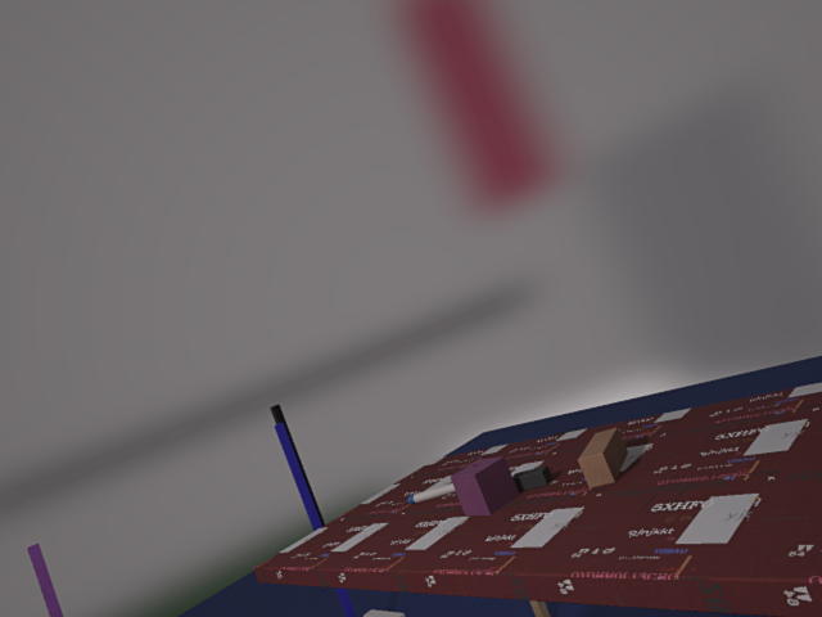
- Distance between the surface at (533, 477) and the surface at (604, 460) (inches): 5.4
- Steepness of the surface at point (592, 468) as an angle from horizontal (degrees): 90
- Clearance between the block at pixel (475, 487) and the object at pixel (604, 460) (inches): 4.7
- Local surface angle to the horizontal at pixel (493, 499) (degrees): 90
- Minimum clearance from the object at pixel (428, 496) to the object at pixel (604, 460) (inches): 10.1
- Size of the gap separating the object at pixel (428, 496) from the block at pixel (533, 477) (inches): 5.4
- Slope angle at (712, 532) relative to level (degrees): 0
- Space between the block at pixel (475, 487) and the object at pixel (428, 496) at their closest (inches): 4.5
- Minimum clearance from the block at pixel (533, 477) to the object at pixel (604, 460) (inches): 3.0
